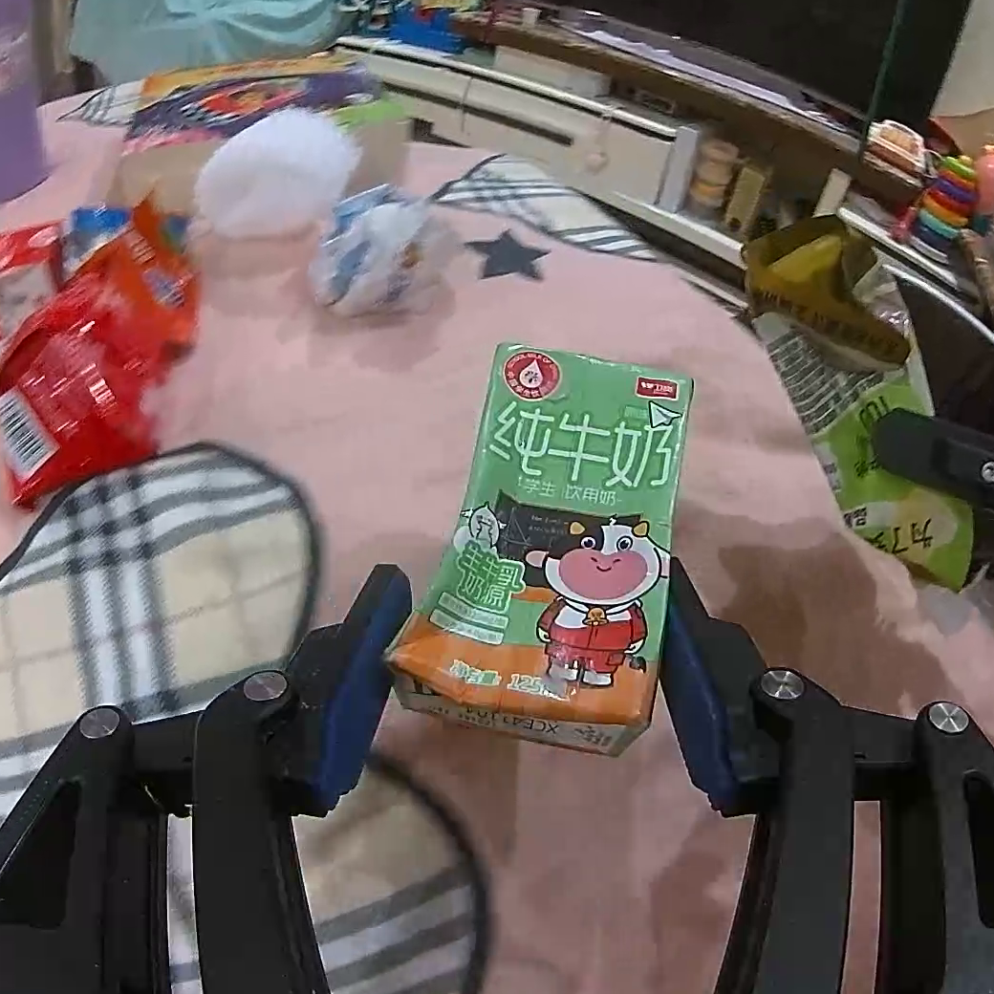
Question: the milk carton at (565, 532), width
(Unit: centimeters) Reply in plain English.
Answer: Approximately 4.1 cm.

